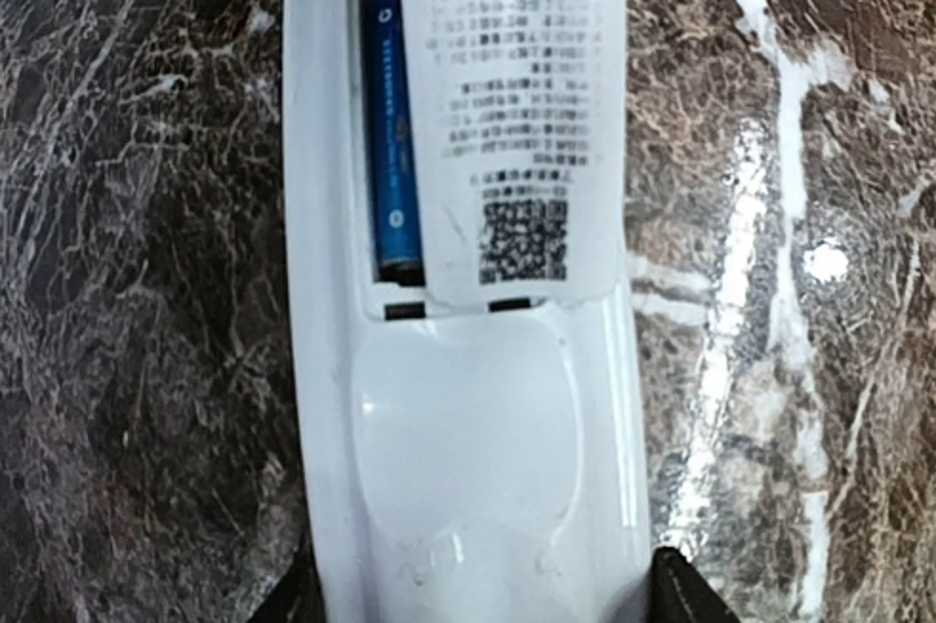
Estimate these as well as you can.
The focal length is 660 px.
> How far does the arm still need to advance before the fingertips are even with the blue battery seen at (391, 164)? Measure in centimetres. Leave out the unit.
2.1
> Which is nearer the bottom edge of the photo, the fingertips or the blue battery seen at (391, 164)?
the fingertips
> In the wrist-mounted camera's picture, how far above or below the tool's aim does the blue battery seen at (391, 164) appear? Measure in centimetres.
up 6.1
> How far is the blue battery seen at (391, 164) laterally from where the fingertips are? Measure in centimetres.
left 1.4
